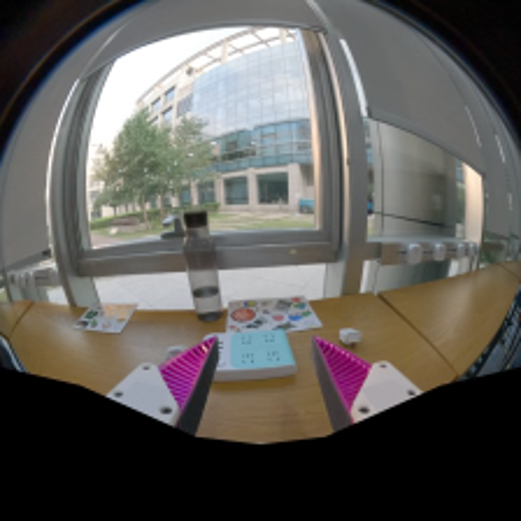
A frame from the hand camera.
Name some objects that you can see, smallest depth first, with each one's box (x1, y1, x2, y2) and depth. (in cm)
- white blue power strip: [205, 330, 298, 381], 31.2 cm
- clear water bottle: [184, 212, 223, 321], 40.7 cm
- sticker sheet: [74, 302, 137, 333], 43.2 cm
- sticker sheet: [228, 295, 323, 333], 48.0 cm

